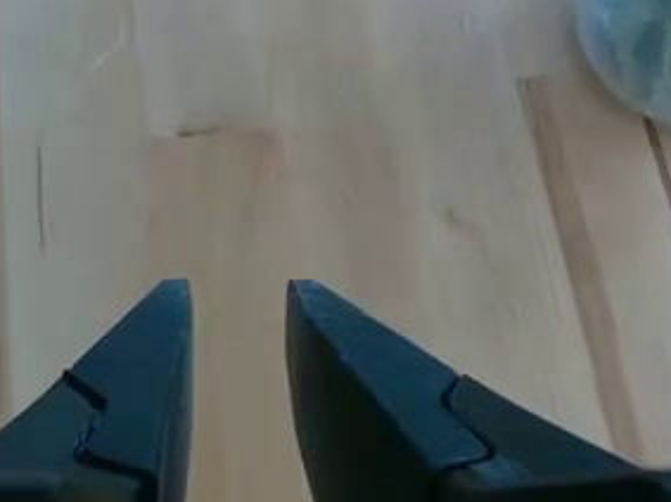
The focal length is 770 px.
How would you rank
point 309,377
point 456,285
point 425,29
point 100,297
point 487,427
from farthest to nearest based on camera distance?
point 425,29, point 456,285, point 100,297, point 309,377, point 487,427

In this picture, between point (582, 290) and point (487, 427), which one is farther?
point (582, 290)

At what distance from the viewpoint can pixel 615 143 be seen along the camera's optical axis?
286 millimetres

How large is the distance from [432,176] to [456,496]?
209 mm

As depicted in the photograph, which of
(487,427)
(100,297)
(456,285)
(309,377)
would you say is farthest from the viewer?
(456,285)

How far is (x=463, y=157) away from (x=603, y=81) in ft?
0.21

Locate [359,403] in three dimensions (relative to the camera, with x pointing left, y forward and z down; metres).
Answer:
(-0.002, 0.077, 0.014)

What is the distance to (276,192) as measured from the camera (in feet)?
0.81

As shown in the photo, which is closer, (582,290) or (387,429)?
(387,429)

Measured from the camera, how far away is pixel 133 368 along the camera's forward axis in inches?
3.01

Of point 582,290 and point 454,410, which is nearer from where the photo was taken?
point 454,410

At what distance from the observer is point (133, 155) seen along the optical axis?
236 mm

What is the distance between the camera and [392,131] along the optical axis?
0.865ft

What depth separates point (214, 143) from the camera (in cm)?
24.5

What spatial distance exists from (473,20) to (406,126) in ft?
0.17

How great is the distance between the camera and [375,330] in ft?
0.30

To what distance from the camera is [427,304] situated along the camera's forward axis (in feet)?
0.83

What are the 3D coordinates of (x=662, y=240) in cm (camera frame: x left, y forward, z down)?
(-10.6, 28.2, -0.4)

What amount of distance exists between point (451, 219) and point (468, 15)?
0.08 meters

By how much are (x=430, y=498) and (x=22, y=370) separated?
0.18 metres

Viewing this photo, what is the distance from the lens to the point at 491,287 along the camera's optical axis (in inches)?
10.23

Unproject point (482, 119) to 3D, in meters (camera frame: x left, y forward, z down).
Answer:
(-0.048, 0.274, -0.045)

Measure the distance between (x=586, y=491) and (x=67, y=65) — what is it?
0.747 feet
